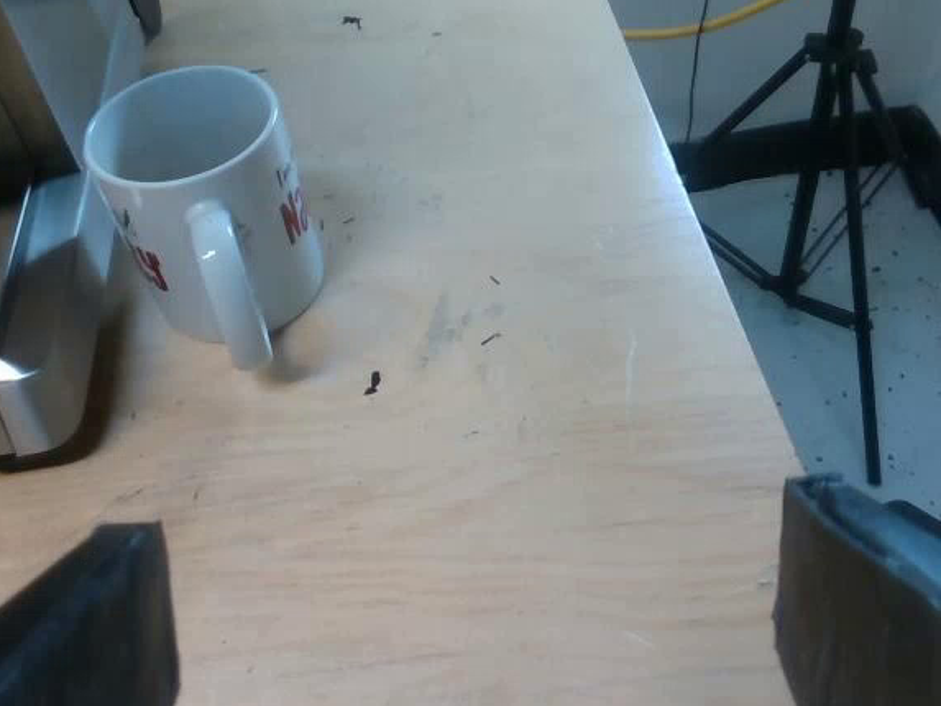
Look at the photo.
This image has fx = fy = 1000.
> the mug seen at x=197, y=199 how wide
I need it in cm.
Something like 7.8 centimeters.
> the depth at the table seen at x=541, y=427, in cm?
Depth: 41.4 centimeters.
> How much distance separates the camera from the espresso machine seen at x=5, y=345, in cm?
I'd say 39.8 centimeters.
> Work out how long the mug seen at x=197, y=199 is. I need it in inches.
close to 4.8 inches
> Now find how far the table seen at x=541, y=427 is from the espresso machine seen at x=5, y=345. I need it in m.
My estimate is 0.216 meters.
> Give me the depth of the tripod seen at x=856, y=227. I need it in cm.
That's 119.9 centimeters.
